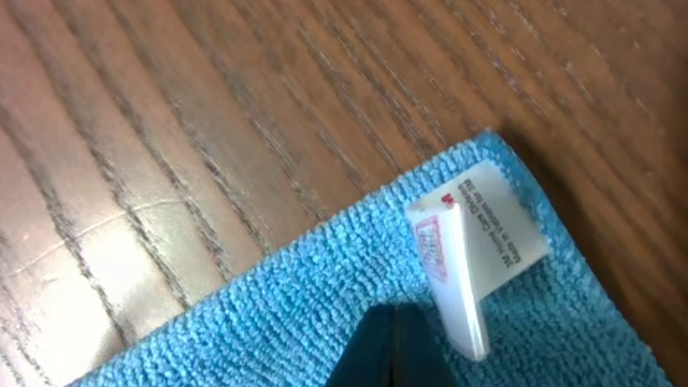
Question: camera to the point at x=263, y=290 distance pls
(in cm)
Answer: 9.5 centimetres

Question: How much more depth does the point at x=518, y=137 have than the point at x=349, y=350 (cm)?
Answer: 2.1 centimetres

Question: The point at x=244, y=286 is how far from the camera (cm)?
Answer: 9.6 centimetres

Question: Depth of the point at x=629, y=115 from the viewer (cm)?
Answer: 9.3 centimetres

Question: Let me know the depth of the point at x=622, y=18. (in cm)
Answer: 9.3 centimetres

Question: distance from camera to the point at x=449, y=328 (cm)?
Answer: 9.0 centimetres

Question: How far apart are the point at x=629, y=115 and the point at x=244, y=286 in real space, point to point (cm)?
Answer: 8.6 centimetres

